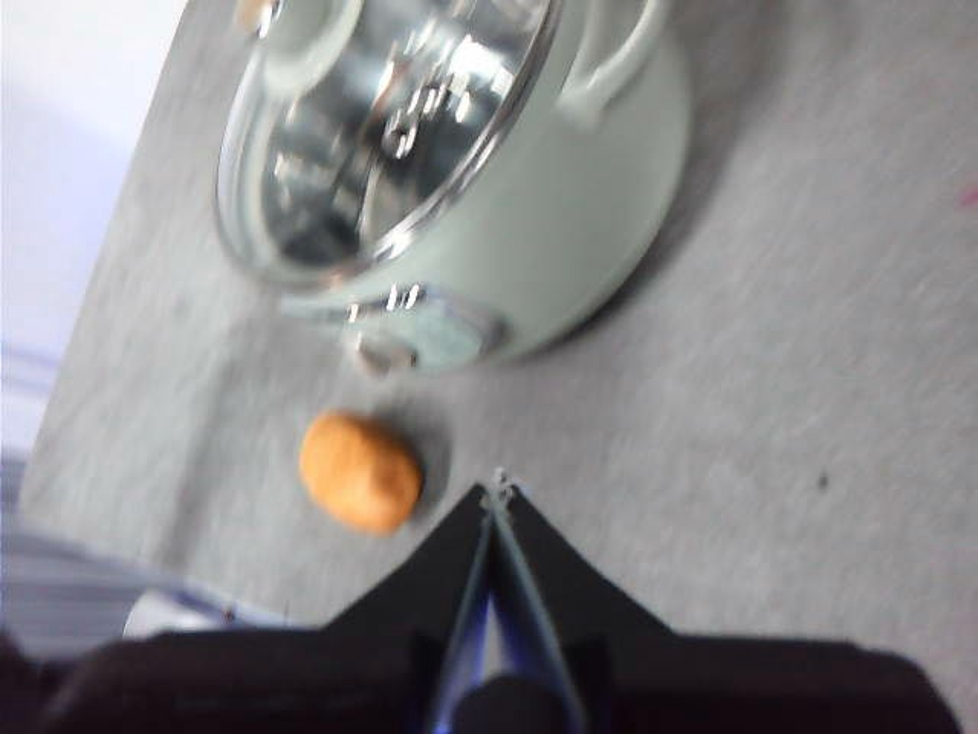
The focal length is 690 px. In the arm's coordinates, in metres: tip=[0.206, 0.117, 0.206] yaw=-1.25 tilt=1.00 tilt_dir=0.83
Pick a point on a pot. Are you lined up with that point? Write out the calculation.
Pot: at (524, 167)
Spot straight below the gripper: (799, 608)
Error right in the picture ≈ -0.043 m
Error up in the picture ≈ 0.159 m
Picture right, in the arm's axes = (cos(yaw), sin(yaw)) = (cos(-1.25), sin(-1.25)) = (0.315, -0.949)
Picture up, in the arm's axes = (-sin(yaw), cos(yaw)) = (0.949, 0.315)
Move = error right × picture right + error up × picture up = -0.043 × (0.315, -0.949) + 0.159 × (0.949, 0.315) = (0.137, 0.091) m
New position = tip + move = (0.206, 0.117) + (0.137, 0.091) = (0.343, 0.208) m
Distance to move = √(0.137² + 0.091²) = 0.164 m
Lined up (within 0.02 m)? 0.164 ≥ 0.02, so no
